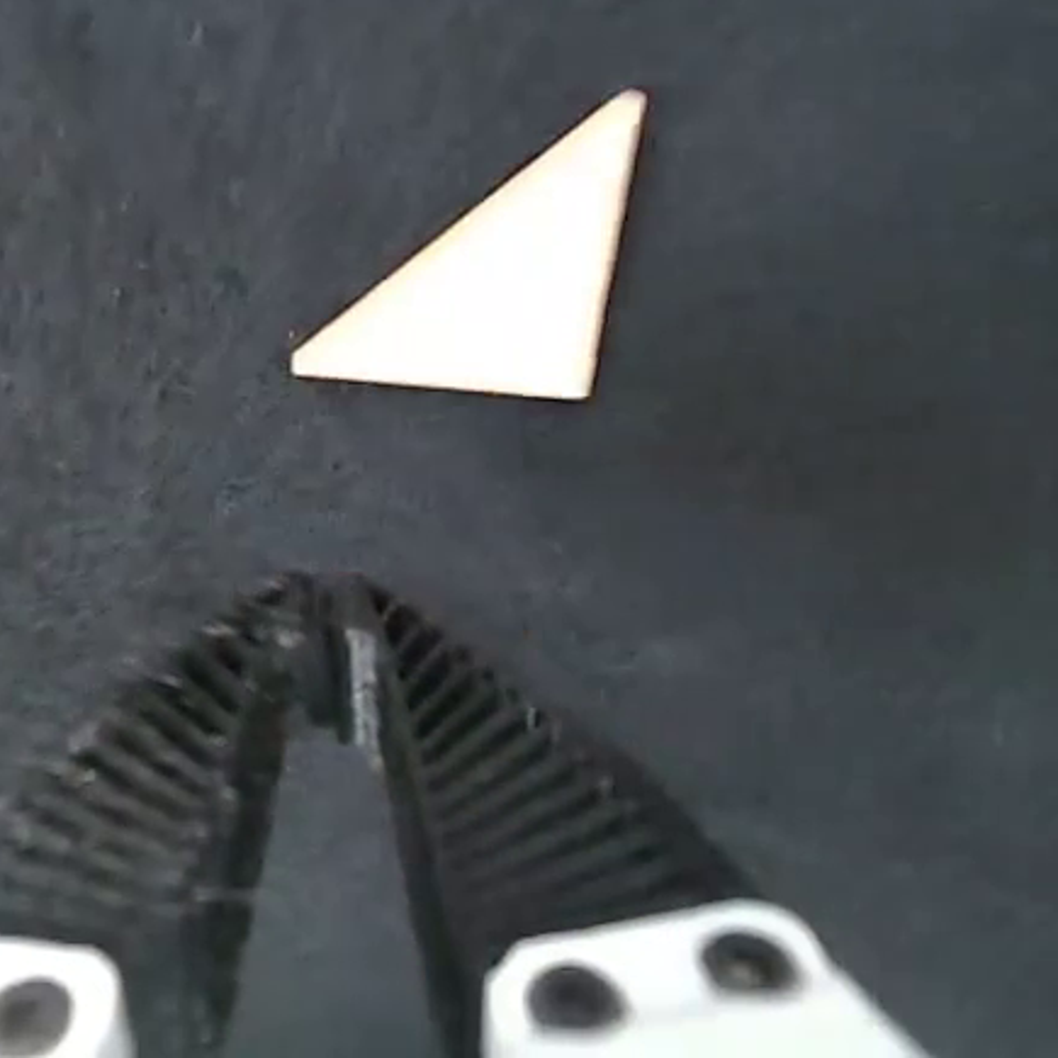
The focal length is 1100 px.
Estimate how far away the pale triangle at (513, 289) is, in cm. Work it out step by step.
True span ~ 2.8 cm
Endpoints: (458, 220), (593, 389)
Span in pixels = sqrt((593 - 458)**2 + (389 - 220)**2) = 216 px
Distance from the camera = focal length * true span / span in pixels = 1100 * 2.8 / 216 = 14.3 cm
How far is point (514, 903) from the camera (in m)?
0.085
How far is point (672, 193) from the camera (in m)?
0.132
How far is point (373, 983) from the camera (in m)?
0.188
